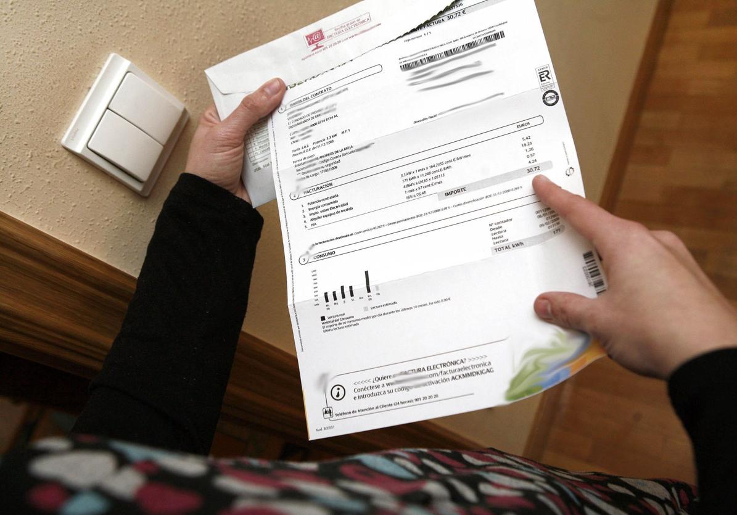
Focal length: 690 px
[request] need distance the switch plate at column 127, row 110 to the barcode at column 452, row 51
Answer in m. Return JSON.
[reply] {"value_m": 0.253}
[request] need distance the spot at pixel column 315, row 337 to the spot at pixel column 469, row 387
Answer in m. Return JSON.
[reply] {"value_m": 0.121}
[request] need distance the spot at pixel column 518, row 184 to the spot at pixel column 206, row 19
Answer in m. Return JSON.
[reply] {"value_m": 0.299}
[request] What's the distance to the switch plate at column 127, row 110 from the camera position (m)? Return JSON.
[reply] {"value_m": 0.537}
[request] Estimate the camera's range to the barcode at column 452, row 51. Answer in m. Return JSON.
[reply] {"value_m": 0.500}
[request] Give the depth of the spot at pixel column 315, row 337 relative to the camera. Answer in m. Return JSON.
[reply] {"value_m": 0.521}
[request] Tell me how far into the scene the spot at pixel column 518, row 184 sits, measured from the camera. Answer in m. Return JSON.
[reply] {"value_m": 0.480}
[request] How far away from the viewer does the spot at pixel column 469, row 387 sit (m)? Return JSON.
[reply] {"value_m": 0.478}
